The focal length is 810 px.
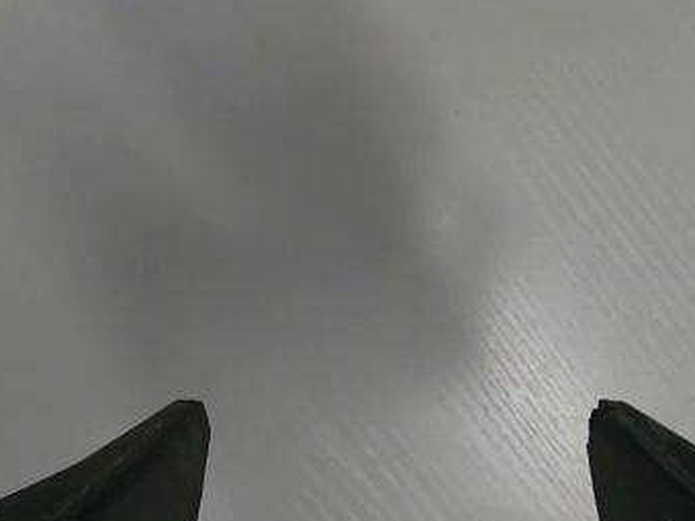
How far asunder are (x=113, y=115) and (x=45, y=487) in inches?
7.04

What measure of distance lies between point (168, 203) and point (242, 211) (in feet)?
0.077

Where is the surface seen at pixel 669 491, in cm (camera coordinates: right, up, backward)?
(4.2, -3.0, -10.0)

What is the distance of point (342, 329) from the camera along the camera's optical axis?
26.5cm

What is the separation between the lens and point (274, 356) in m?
0.266

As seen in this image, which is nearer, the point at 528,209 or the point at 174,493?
the point at 174,493

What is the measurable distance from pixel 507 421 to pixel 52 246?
16.0 cm

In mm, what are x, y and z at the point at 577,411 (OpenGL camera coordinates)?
(78, -51, -266)

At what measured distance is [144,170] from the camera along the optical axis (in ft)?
0.863

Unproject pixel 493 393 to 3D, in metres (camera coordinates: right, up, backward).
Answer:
(0.049, -0.045, -0.266)

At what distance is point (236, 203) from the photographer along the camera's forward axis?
26.3 centimetres

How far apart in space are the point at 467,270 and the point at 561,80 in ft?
0.224

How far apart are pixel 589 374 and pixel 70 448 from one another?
17.5 centimetres

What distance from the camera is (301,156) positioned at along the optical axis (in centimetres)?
26.1

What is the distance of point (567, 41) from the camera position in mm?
257

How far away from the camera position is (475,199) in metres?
0.261

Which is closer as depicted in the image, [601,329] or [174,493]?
[174,493]

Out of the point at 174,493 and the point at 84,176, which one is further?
the point at 84,176

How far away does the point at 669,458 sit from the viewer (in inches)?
4.20

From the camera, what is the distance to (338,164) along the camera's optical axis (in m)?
0.261

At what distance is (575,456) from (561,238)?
7.5 centimetres
